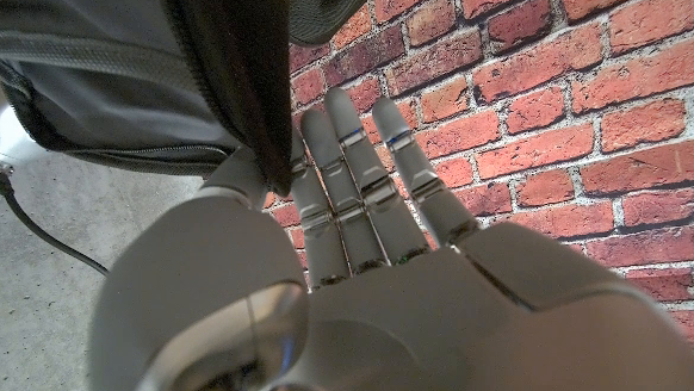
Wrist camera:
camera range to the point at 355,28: 58.5 cm
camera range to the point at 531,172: 52.7 cm
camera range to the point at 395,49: 56.3 cm
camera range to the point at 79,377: 58.2 cm
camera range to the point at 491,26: 49.4 cm
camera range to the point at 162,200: 83.7 cm
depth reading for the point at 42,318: 55.0 cm
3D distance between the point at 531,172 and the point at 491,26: 25.6 cm
